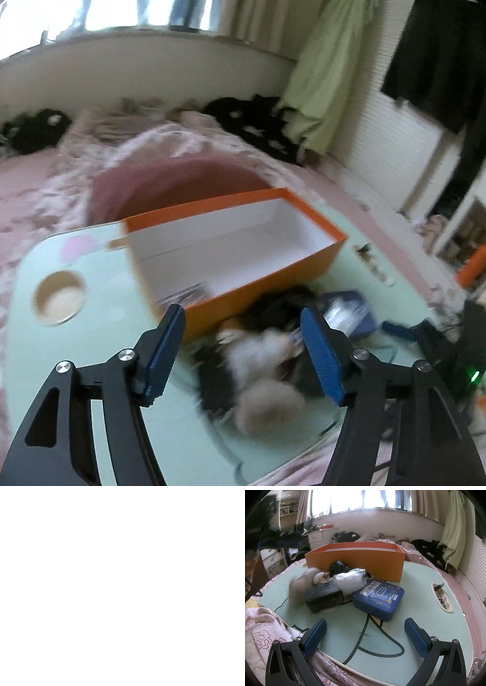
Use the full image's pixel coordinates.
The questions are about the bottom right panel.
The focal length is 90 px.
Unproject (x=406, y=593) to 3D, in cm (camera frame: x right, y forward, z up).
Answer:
(8.2, 17.3, 0.3)

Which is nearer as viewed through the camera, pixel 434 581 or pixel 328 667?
pixel 328 667

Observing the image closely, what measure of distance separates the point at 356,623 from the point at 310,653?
0.247 feet

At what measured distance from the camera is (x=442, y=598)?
159mm

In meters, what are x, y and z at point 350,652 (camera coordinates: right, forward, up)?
(-0.018, 0.092, -0.068)

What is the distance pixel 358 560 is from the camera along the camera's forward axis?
0.599ft

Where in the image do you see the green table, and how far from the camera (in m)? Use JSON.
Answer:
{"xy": [418, 595], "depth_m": 0.168}

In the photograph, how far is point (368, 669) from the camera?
0.250 ft

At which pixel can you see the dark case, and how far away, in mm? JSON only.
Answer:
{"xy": [325, 598], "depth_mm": 126}

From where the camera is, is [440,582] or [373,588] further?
[440,582]

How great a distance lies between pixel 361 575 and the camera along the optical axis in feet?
0.45

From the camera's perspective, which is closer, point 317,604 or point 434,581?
point 317,604

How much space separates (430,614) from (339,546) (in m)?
0.33

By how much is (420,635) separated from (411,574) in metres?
0.21

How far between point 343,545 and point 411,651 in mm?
342

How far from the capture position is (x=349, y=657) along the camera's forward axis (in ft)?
0.29

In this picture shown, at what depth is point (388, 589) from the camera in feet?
0.46

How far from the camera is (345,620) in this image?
5.08 inches

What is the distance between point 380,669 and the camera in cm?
7.5
